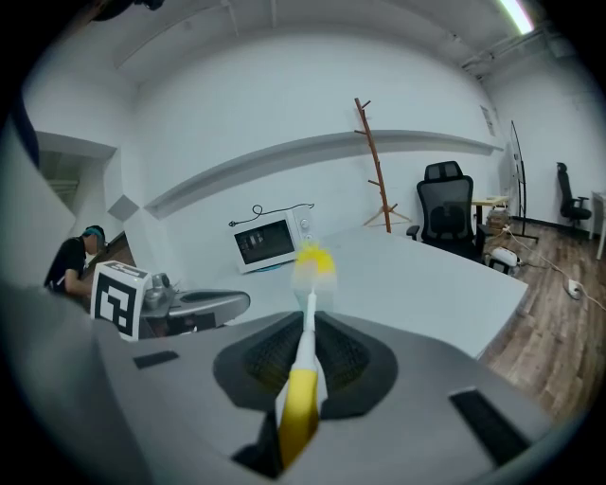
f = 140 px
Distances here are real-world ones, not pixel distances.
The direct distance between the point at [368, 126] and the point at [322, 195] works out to 0.629 metres.
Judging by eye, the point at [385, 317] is 0.254 metres from the camera.
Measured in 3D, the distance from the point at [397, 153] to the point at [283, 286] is 1.457 metres.
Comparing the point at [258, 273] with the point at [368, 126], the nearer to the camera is the point at [258, 273].
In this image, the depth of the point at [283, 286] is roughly 0.502 metres.
